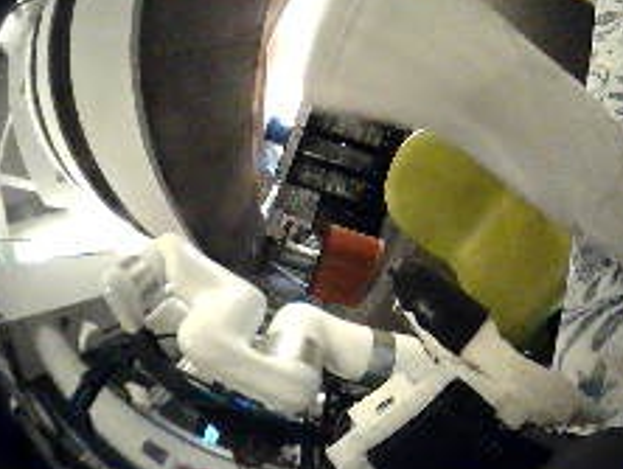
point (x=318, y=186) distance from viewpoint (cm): 368.5
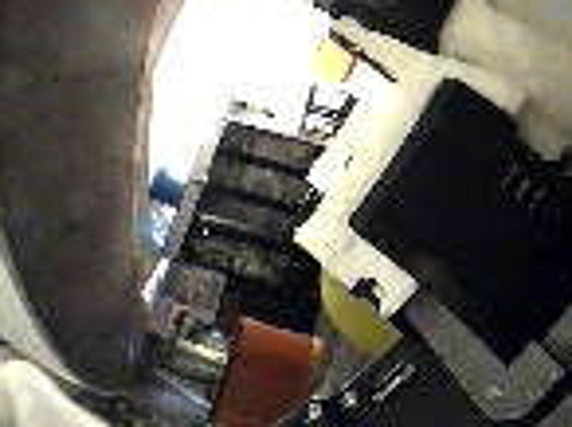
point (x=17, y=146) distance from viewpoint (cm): 122.3
